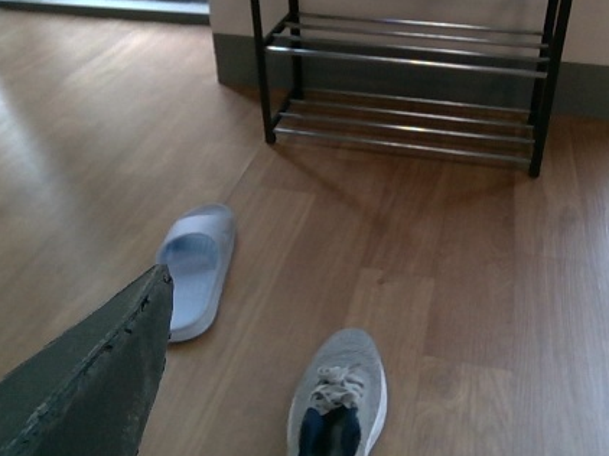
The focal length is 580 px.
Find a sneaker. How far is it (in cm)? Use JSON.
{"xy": [336, 422], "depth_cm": 54.4}
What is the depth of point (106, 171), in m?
1.011
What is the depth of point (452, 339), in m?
0.718
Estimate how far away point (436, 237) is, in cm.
86.8
